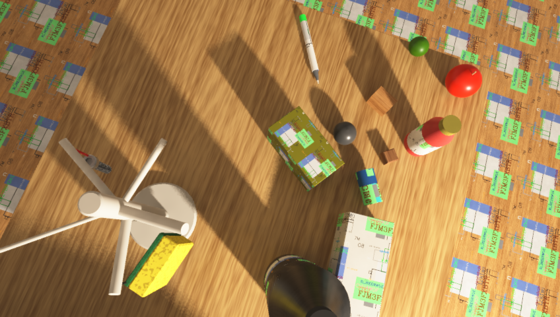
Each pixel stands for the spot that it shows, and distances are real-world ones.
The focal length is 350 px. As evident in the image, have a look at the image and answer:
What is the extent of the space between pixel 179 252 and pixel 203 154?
0.704ft

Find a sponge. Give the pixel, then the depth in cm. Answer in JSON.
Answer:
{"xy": [158, 263], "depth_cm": 43.1}

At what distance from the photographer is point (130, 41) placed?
2.210 feet

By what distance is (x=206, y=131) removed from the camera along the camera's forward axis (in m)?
0.647

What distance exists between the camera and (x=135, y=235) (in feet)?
1.928

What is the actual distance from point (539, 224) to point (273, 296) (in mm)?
1730

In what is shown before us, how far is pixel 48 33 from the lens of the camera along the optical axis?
1.644m

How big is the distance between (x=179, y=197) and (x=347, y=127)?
31.5cm

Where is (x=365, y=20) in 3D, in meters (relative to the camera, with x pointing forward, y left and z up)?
(1.772, -0.430, 0.695)

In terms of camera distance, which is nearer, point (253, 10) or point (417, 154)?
point (417, 154)

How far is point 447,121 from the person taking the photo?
1.800 ft

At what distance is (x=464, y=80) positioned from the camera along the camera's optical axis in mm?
644

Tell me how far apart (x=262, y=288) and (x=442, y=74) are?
21.06 inches

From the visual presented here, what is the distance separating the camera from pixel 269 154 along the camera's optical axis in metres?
0.646

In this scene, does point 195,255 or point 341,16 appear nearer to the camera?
point 195,255

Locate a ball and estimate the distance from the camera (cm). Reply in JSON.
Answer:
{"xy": [419, 46], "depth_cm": 67.4}

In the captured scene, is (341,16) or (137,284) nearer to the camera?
(137,284)

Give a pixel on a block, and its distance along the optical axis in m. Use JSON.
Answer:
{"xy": [382, 101], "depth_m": 0.644}

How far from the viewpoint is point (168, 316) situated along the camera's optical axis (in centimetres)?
57.8

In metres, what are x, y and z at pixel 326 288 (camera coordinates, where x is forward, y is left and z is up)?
(0.353, -0.047, -0.130)
